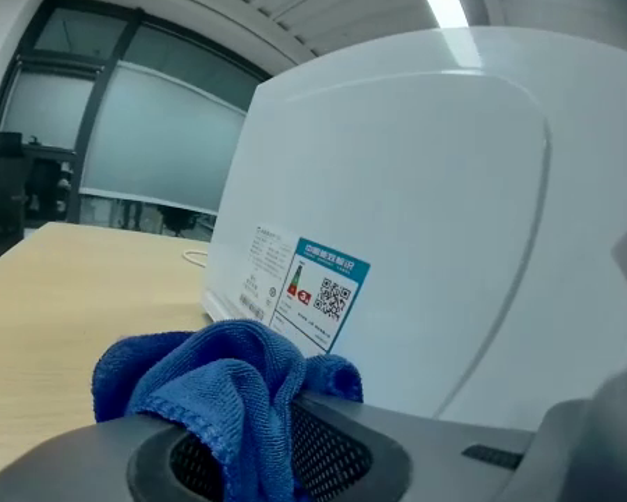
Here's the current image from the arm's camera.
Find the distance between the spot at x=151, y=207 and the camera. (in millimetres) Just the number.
1802
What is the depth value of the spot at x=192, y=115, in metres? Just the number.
1.849
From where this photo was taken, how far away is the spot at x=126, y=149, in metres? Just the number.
1.457
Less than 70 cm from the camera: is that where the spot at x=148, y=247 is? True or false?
True.
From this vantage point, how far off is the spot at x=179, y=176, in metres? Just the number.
1.927
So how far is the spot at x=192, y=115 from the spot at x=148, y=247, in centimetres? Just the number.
221.8
